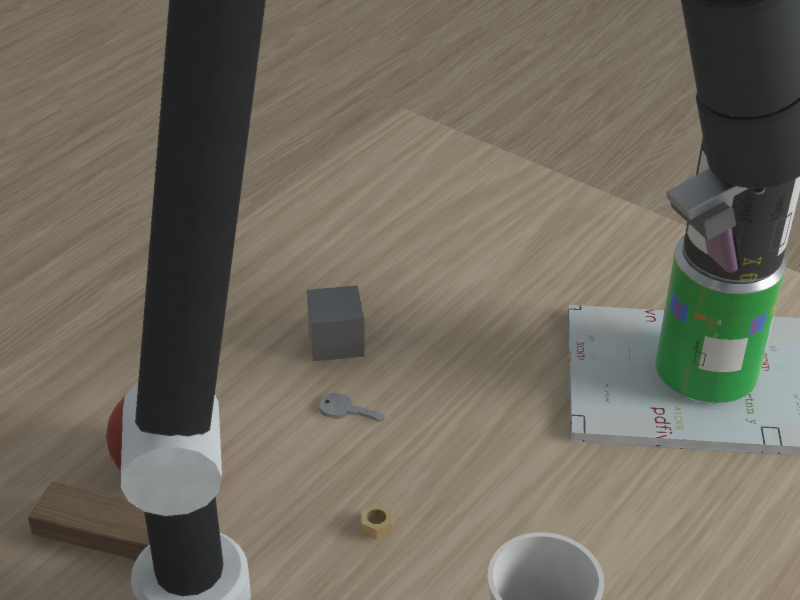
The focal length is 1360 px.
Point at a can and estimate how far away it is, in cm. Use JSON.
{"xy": [714, 332], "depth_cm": 91.8}
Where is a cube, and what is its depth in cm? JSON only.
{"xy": [336, 323], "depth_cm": 98.8}
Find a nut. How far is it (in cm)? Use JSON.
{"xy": [376, 515], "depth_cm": 88.9}
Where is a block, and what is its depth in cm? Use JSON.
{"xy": [90, 520], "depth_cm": 86.6}
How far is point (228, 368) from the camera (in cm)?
100.2
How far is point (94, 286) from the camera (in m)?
2.49
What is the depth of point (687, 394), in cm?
96.1
